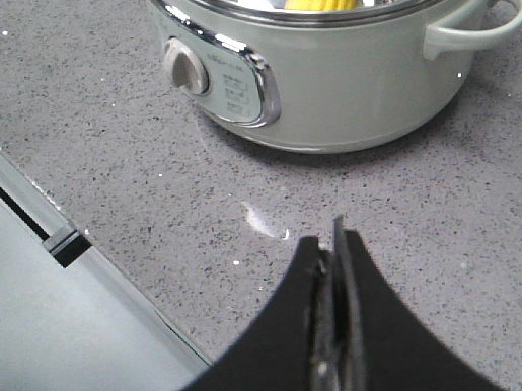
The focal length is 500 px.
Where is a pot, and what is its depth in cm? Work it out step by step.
Location: (348, 77)
Edges: (155, 28), (517, 28)
Size in the image = 517 - 155 = 362 px
True size ≈ 22.6 cm
Depth = focal length · true size / size in the image = 500 · 22.6 / 362 = 31.2 cm
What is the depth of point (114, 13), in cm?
49.8
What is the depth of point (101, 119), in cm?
41.0
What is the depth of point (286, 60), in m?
0.288
